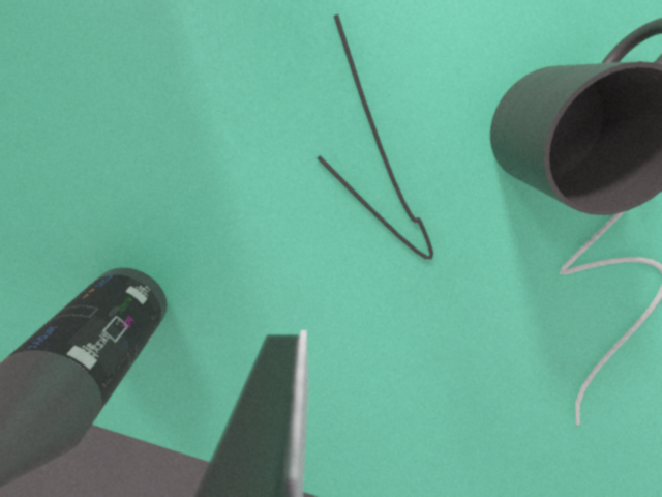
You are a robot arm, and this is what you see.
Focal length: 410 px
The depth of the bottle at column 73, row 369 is 10.3 inches.
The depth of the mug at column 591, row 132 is 12.9 inches.
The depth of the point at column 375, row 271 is 14.9 inches.
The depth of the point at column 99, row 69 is 12.3 inches.
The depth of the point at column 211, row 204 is 13.9 inches.
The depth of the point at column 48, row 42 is 12.0 inches.
